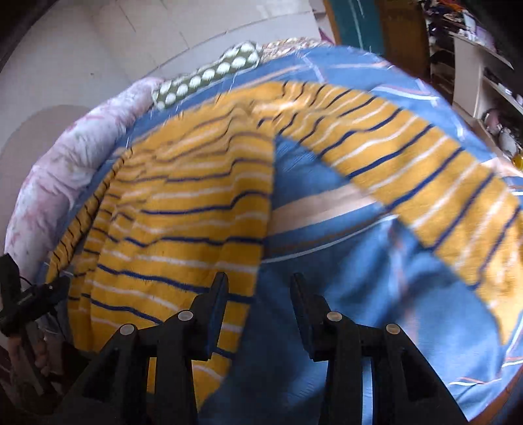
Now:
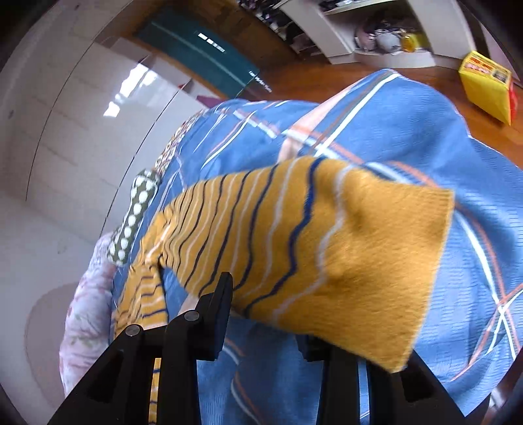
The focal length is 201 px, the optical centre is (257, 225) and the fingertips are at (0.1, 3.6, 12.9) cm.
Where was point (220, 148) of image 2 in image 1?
[405, 92]
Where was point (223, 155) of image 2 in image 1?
[412, 102]
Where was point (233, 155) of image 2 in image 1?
[424, 111]
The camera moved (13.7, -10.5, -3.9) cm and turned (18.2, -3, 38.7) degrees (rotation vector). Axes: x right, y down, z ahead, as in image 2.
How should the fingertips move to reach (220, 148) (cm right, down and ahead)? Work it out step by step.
In image 1: (405, 92)
Lens distortion: too large to triangulate
Depth by eye ≈ 32.4 cm
Right of the camera ≈ -6.4 cm
Down from the camera ≈ -13.2 cm
Offset = (right, down, depth) - fingertips = (-6.4, -13.2, 32.4) - (0.1, 3.6, 12.9) = (-6.5, -16.8, 19.5) cm
Between the fingers? no
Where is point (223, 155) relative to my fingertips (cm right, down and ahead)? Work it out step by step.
In image 1: (412, 102)
Lens distortion: too large to triangulate
Depth by eye ≈ 29.7 cm
Right of the camera ≈ -5.3 cm
Down from the camera ≈ -10.8 cm
Offset = (right, down, depth) - fingertips = (-5.3, -10.8, 29.7) - (0.1, 3.6, 12.9) = (-5.4, -14.4, 16.8) cm
Between the fingers? no
